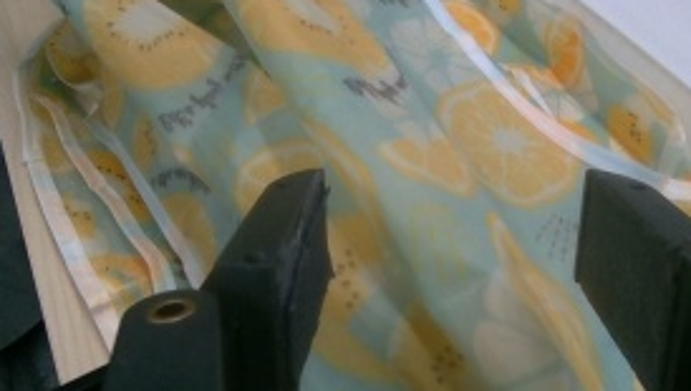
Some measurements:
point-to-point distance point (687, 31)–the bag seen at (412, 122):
0.22 meters.
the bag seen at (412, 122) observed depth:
0.15 meters.
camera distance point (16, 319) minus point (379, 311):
0.12 meters.
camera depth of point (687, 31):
0.28 meters.
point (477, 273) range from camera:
0.13 meters.
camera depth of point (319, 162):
0.14 meters.
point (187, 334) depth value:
0.06 meters.
